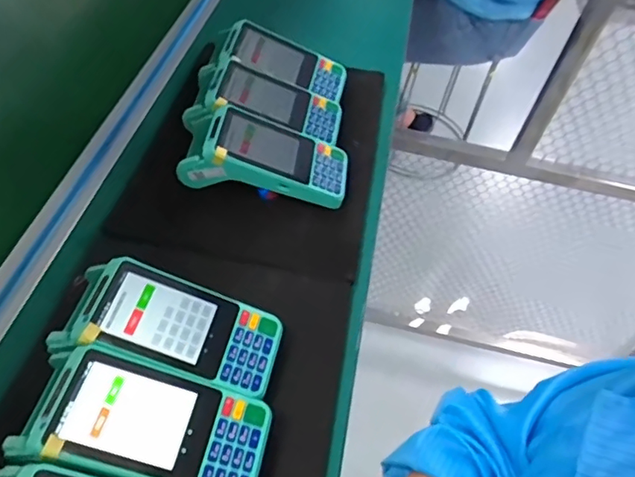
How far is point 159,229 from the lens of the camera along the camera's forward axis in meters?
0.51

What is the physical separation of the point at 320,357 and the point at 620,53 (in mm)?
604

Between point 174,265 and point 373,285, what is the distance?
2.432ft

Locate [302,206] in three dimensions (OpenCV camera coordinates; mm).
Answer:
(-16, -33, 545)

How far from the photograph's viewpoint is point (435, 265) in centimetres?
112.4

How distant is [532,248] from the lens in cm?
105.8

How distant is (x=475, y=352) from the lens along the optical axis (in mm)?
1311

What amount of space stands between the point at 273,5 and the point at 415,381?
0.99 m

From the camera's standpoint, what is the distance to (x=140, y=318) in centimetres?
39.7

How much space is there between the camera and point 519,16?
145.2 centimetres

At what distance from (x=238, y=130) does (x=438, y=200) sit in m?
0.51

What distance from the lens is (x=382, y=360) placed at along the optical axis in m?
1.31

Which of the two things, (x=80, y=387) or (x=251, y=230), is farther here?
(x=251, y=230)

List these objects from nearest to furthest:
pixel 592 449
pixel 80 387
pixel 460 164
pixel 592 449 < pixel 80 387 < pixel 460 164

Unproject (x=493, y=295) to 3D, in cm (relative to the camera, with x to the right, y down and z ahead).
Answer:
(40.6, 13.1, 120.2)

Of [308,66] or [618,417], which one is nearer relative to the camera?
[618,417]

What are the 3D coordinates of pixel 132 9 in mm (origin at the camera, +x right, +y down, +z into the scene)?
(-534, -661, 1506)

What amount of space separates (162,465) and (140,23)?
1476mm

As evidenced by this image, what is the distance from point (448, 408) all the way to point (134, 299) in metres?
0.27

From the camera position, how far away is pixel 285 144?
559mm

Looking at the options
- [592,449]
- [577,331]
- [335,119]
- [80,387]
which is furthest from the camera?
[577,331]

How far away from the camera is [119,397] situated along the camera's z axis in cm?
35.6

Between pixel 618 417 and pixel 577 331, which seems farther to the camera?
pixel 577 331
